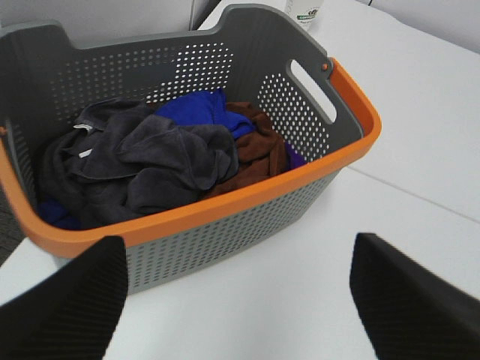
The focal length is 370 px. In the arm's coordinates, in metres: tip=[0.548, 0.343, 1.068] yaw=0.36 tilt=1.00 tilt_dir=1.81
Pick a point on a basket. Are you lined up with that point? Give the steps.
Basket: at (52, 76)
Where the gripper would land if lowered straight down: below the picture
Gap right in the picture ≈ -0.174 m
Gap up in the picture ≈ 0.293 m
Picture right, in the arm's axes = (cos(yaw), sin(yaw)) = (cos(0.36), sin(0.36)) = (0.936, 0.352)
Picture up, in the arm's axes = (-sin(yaw), cos(yaw)) = (-0.352, 0.936)
Move = gap right × picture right + gap up × picture up = -0.174 × (0.936, 0.352) + 0.293 × (-0.352, 0.936) = (-0.266, 0.213) m
New position = tip + move = (0.548, 0.343) + (-0.266, 0.213) = (0.282, 0.556) m
Length of the move = √((-0.266)² + 0.213²) = 0.341 m
Lined up (within 0.02 m)? 0.341 ≥ 0.02, so no
